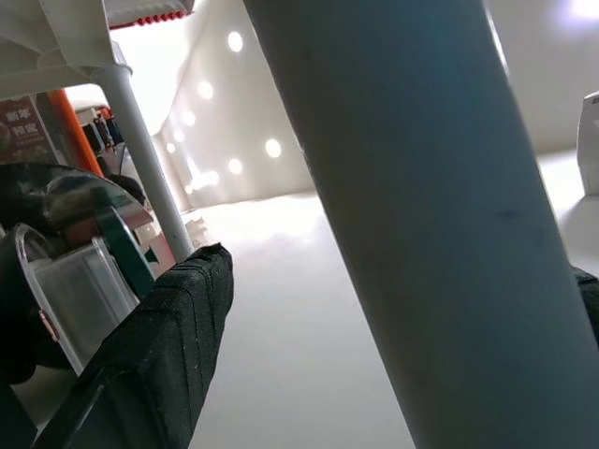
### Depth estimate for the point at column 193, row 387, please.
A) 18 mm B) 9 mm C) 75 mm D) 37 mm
C

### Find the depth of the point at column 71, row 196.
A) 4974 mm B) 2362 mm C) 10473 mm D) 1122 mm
D

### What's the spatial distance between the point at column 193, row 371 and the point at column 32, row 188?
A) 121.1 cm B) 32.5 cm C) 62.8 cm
A

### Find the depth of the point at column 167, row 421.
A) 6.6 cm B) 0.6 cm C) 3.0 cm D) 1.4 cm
A

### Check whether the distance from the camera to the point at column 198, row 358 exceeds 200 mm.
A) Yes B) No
B

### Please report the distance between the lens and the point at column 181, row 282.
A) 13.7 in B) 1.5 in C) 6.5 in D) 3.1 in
D

